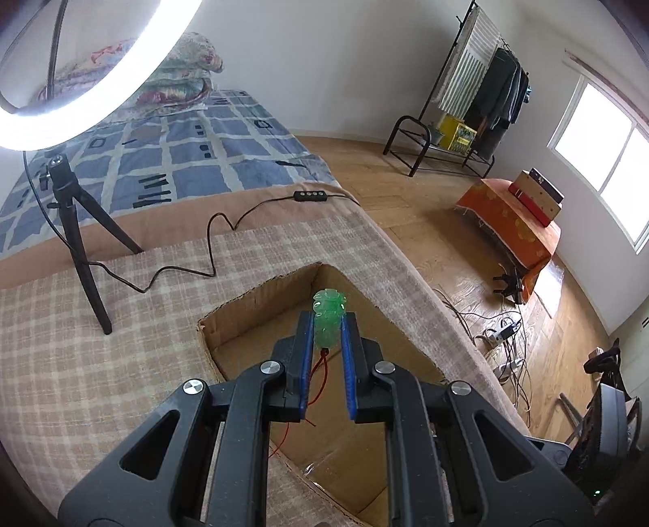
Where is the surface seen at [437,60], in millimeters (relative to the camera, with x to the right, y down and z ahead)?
(932, -1631, 1456)

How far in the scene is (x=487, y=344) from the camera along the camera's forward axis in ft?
2.58

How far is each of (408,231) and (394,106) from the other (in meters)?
1.25

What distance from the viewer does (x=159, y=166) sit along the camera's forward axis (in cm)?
46.0

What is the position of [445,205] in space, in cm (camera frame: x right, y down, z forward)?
(79.3, -33.1, 149.9)

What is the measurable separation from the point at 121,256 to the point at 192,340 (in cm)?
17.4

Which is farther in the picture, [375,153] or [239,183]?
[375,153]

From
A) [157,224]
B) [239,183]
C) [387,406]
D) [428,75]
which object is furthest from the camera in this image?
[428,75]

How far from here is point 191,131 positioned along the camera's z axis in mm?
610

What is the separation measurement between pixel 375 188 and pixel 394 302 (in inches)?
42.82

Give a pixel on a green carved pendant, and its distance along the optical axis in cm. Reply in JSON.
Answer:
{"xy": [329, 314], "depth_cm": 11.3}

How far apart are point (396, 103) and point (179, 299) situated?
6.801ft

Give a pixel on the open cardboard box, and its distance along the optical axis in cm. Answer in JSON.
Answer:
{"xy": [260, 302], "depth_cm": 25.5}

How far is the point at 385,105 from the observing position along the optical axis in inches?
65.97

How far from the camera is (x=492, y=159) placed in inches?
89.16

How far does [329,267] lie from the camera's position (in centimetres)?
28.7

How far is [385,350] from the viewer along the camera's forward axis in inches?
10.57

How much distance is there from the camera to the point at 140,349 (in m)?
0.21

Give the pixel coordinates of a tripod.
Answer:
[72,231]

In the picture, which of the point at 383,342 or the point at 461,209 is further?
the point at 461,209
